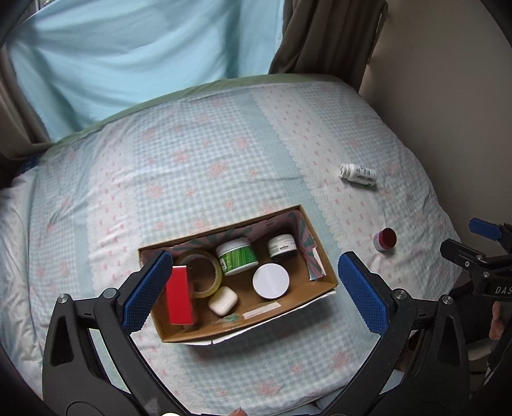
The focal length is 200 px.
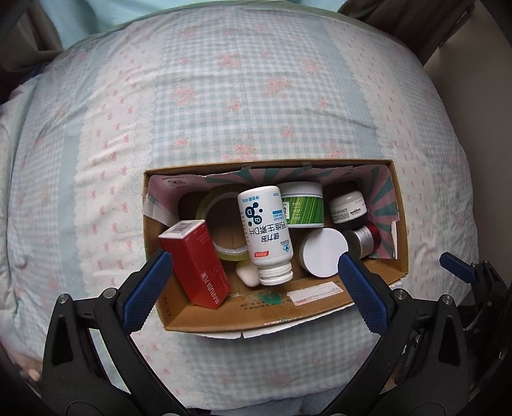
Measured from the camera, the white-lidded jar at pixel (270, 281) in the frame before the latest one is 34.4 centimeters away.
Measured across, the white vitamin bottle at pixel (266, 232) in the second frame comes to 4.6 centimeters.
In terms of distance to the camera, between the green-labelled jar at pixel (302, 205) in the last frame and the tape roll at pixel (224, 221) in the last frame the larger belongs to the tape roll.
